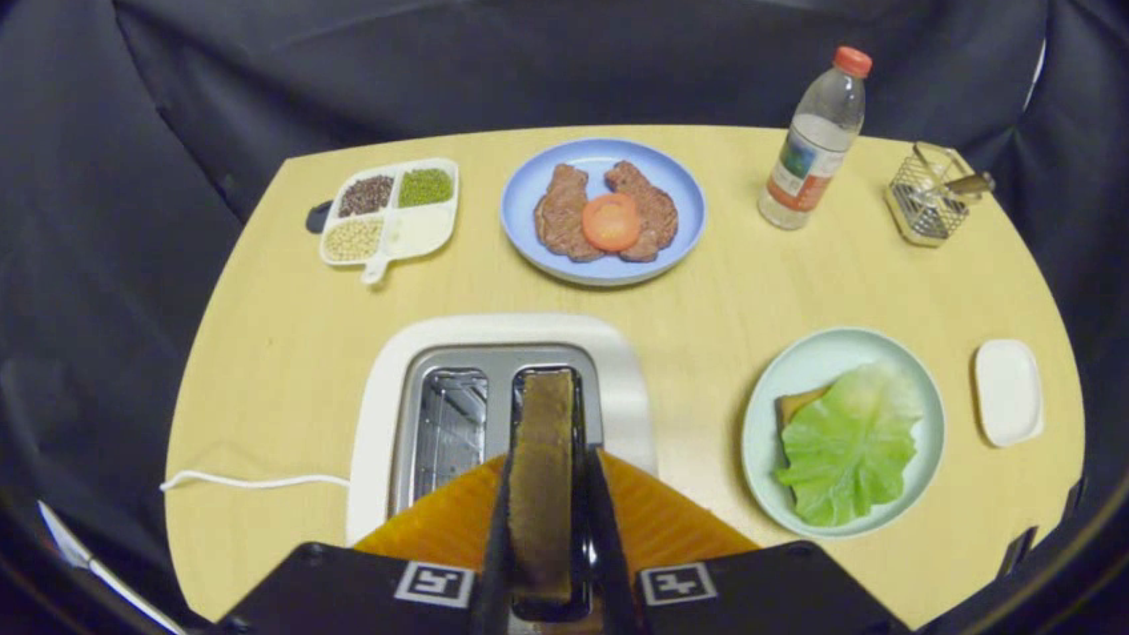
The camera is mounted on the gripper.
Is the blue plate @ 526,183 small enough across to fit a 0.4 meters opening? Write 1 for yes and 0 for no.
1
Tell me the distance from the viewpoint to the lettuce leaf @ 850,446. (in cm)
Looks like 23.9 centimeters.
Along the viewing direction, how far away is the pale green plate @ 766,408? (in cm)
The depth is 29.2 centimeters.
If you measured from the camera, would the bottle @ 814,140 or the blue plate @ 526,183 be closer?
That's the bottle.
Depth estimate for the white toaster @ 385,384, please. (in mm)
I'd say 160 millimeters.
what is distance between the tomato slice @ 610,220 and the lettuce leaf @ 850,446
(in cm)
Just about 31.7 centimeters.
